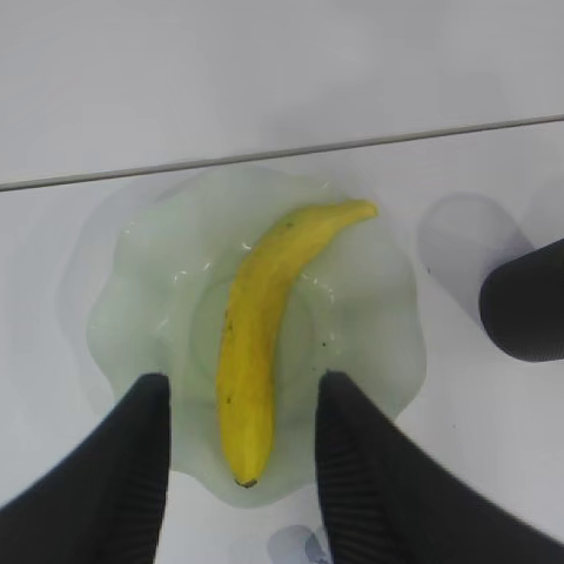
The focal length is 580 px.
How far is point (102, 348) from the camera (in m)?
0.369
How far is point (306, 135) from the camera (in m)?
0.471
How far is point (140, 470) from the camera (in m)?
0.091
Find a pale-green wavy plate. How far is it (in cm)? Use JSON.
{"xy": [138, 253], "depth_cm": 38.9}
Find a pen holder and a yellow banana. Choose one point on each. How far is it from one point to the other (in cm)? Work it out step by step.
Pen holder: at (550, 313), depth ≈ 36.8 cm
Yellow banana: at (263, 336), depth ≈ 38.5 cm
Difference across the image ≈ 18.1 cm
Depth difference = 38.5 - 36.8 = 1.7 cm
Distance = sqrt(difference across the image^2 + depth difference^2) = sqrt(18.1^2 + 1.7^2) = 18.2 cm
